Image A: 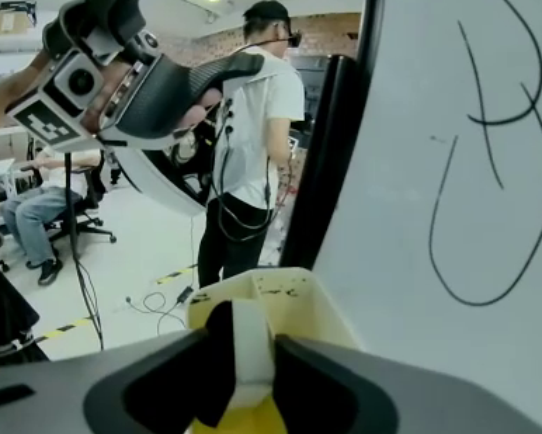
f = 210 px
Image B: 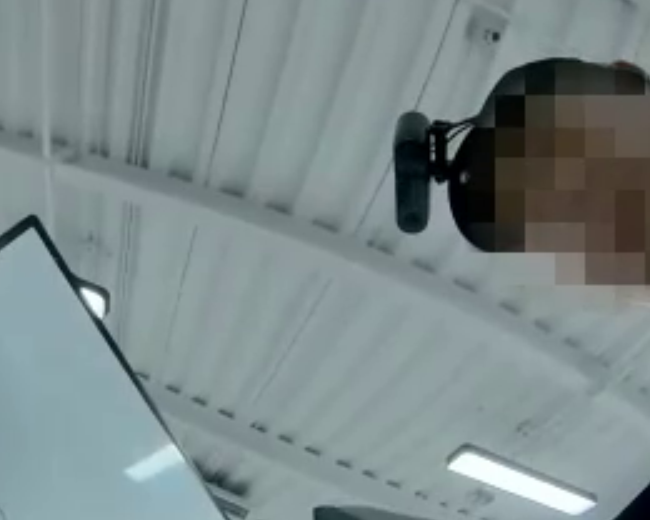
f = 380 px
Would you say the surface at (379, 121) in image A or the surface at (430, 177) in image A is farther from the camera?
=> surface at (379, 121) in image A
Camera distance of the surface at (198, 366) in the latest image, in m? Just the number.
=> 2.536
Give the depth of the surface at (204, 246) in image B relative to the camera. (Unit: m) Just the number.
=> 2.071
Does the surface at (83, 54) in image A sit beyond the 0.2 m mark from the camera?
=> No
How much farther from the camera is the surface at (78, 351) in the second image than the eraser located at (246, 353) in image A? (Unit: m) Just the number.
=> 0.554
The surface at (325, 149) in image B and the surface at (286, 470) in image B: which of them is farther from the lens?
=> surface at (286, 470) in image B
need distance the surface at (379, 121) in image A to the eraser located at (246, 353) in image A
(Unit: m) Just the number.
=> 0.151
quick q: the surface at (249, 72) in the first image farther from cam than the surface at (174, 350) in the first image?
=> Yes
